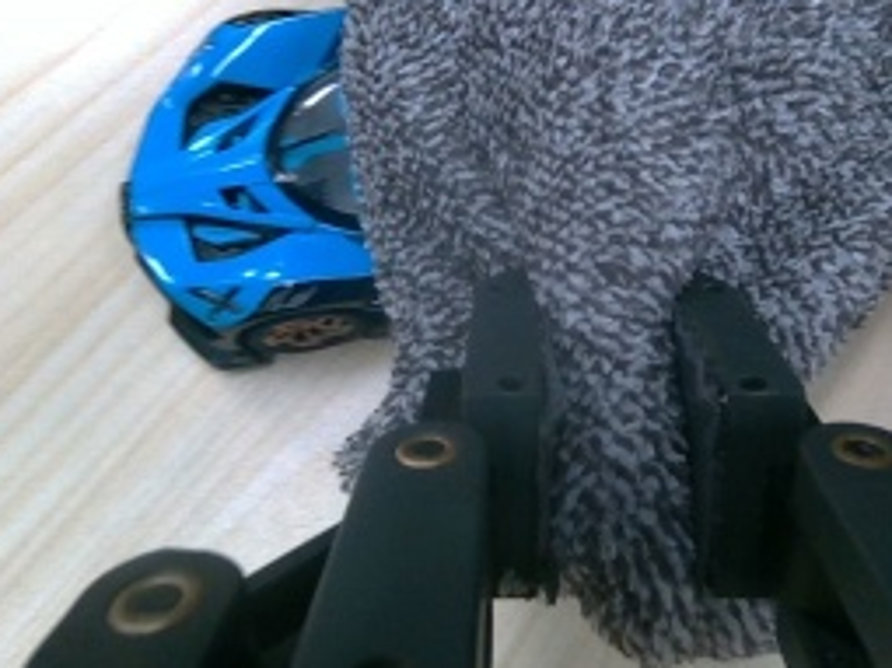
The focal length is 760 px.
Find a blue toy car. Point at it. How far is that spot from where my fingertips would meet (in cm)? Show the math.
Where the fingertips would meet: pixel (589, 334), depth ≈ 11.4 cm
Blue toy car: pixel (239, 190), depth ≈ 14.4 cm
Forward = object depth - fingertip depth = 14.4 - 11.4 = 3.0 cm
Right of the fingertips ≈ -6.4 cm
Down from the fingertips ≈ -2.5 cm
Distance = sqrt(forward^2 + right^2 + down^2) = sqrt(3.0^2 + (-6.4)^2 + (-2.5)^2) = 7.5 cm
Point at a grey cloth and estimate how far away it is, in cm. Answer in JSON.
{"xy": [680, 54], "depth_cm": 11.5}
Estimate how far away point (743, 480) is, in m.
0.075
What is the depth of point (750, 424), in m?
0.074
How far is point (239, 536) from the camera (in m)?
0.141
